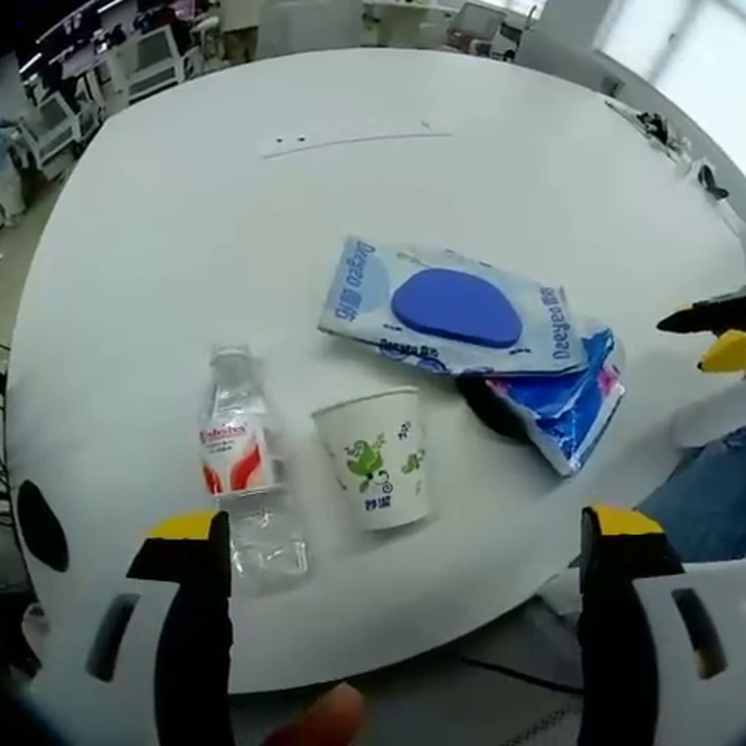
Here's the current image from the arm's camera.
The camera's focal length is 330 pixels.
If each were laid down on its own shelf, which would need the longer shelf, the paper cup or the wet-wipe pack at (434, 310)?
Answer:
the wet-wipe pack
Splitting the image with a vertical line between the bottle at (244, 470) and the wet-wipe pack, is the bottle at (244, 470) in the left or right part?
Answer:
left
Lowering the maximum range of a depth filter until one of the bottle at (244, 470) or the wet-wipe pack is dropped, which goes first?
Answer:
the wet-wipe pack
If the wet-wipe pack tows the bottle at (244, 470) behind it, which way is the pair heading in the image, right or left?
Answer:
right
